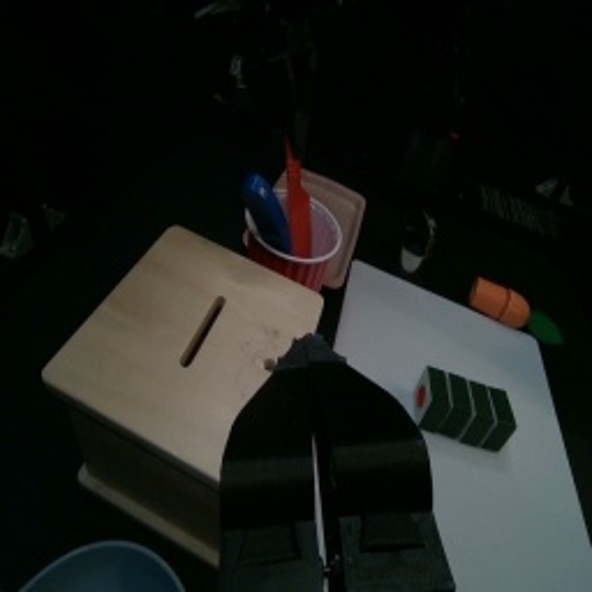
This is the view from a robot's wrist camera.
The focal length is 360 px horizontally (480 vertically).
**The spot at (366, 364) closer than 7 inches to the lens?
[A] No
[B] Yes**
A

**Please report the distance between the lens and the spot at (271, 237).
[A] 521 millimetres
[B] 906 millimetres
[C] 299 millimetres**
C

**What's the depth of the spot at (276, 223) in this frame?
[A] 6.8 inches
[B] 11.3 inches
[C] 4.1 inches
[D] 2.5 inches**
B

